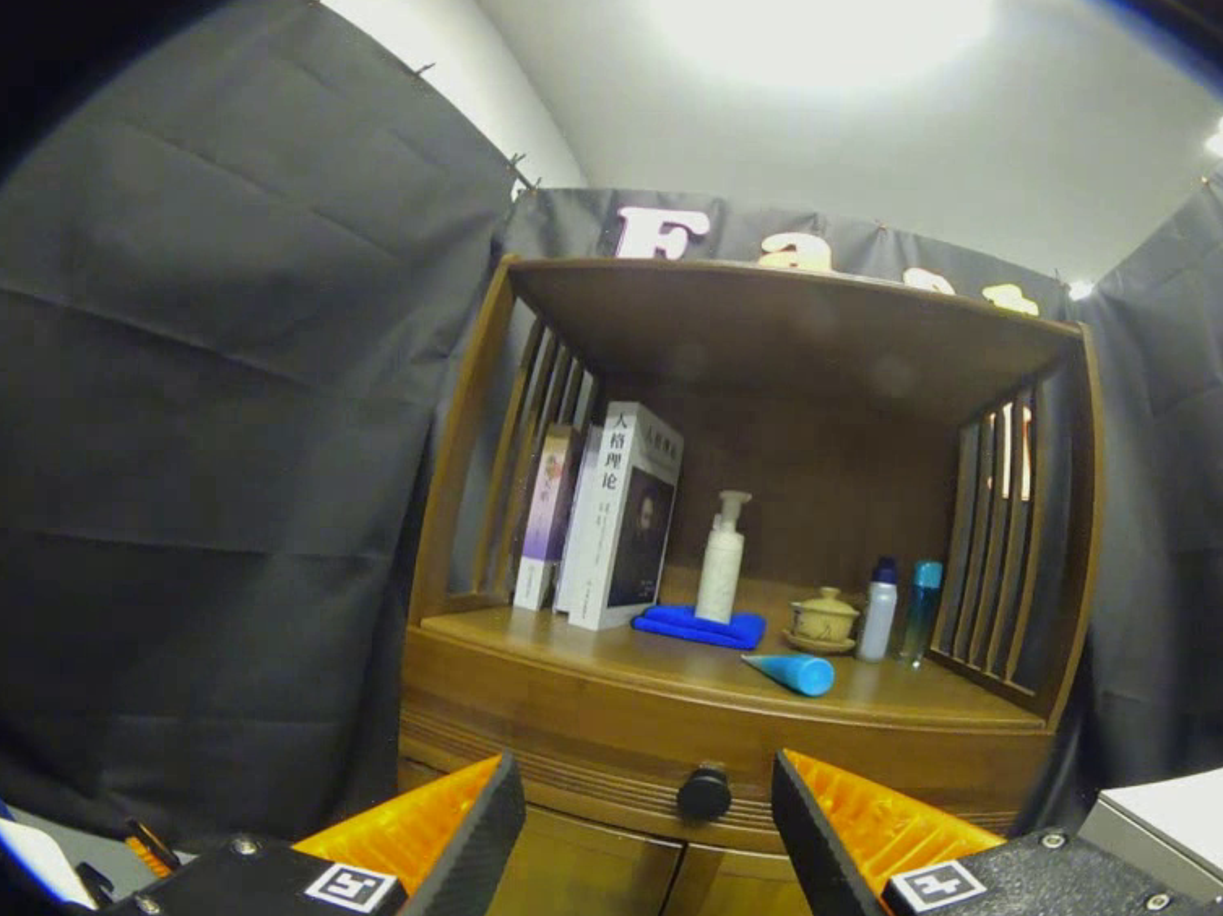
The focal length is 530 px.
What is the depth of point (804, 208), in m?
1.473
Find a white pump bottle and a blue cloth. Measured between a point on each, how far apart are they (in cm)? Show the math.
White pump bottle: pixel (721, 549), depth ≈ 63.8 cm
Blue cloth: pixel (665, 617), depth ≈ 58.9 cm
Offset in the image plane ≈ 11.1 cm
Depth offset = 63.8 - 58.9 = 4.9 cm
Distance = √(offset in the image plane² + depth offset²) = √(11.1² + 4.9²) = 12.1 cm
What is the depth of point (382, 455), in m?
1.004
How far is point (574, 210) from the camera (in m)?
1.507
